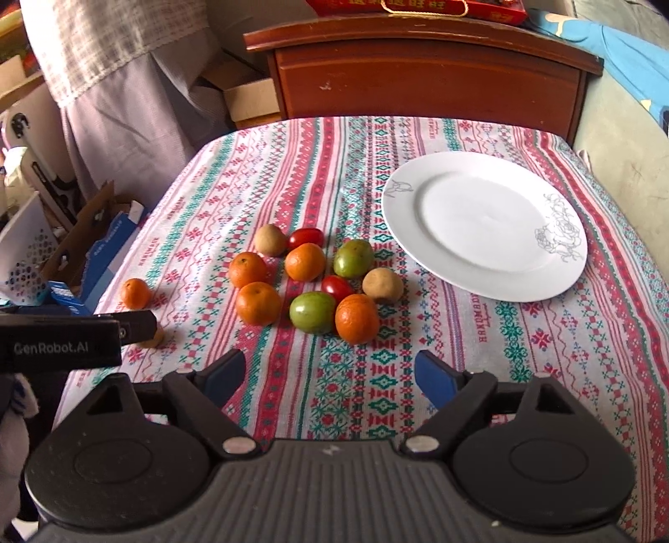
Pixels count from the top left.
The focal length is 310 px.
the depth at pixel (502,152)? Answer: About 33.3 cm from the camera.
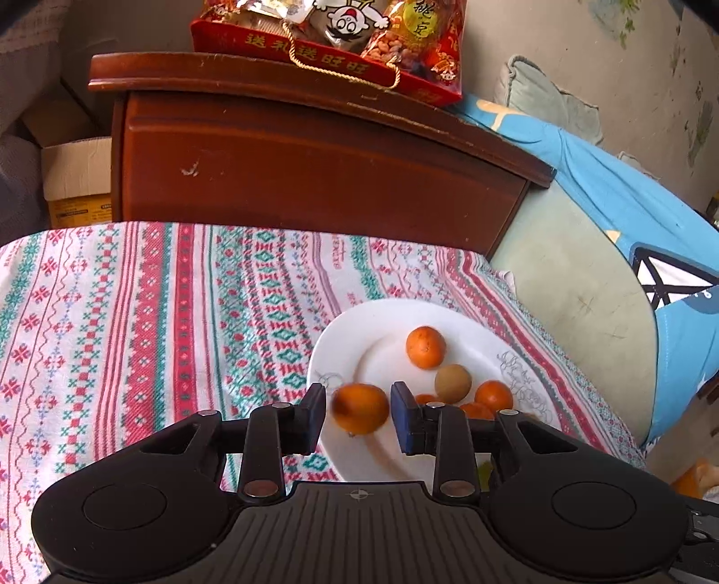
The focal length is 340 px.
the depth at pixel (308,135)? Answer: About 24.6 cm from the camera.
